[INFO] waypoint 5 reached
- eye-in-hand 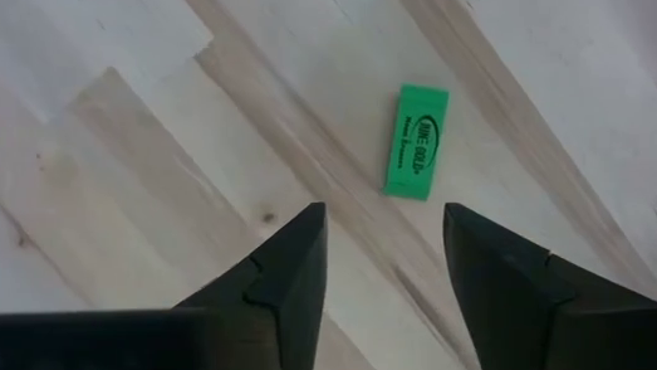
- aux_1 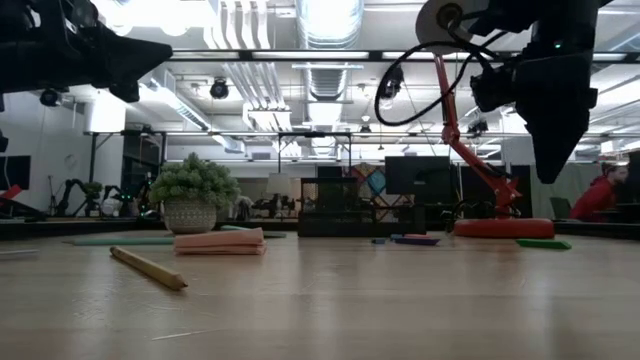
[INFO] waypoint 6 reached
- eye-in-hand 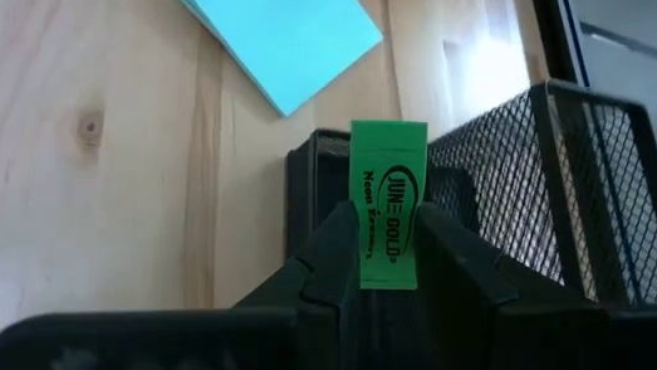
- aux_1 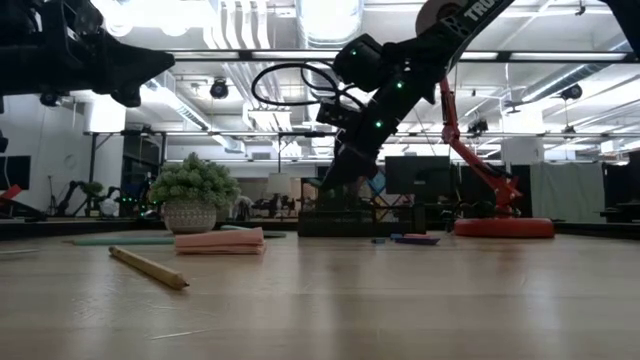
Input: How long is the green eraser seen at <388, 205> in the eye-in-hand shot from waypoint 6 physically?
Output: about 1.8 inches
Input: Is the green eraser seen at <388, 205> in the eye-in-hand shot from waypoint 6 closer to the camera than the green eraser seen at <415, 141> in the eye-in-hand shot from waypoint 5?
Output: yep
